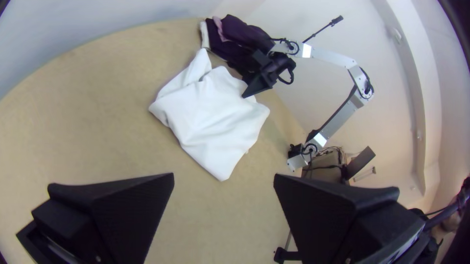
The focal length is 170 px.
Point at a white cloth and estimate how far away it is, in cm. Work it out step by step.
Location: (214, 119)
Edges: (173, 79), (249, 148)
Size in the image = √((249 − 173)² + (148 − 79)²) = 103 px
Physical size ≈ 24.2 cm
Depth = focal length × physical size / size in the image = 170 × 24.2 / 103 = 39.9 cm
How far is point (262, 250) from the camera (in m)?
0.344
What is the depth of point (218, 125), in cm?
38.2
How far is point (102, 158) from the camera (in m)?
0.223
